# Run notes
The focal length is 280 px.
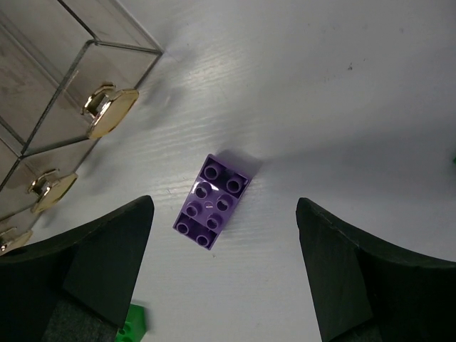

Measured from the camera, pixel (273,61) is 167 mm away.
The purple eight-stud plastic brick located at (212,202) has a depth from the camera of 187 mm.
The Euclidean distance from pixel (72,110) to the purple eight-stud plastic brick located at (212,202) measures 98 mm.
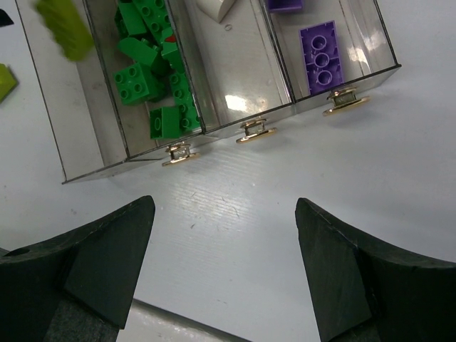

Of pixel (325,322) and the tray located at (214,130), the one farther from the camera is the tray located at (214,130).
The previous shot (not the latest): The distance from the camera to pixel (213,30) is 170 mm.
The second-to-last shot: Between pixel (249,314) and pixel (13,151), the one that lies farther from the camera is pixel (249,314).
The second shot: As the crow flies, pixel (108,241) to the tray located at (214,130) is 153 mm.
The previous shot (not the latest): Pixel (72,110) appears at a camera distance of 153 mm.
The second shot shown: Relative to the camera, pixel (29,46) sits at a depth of 285 mm.
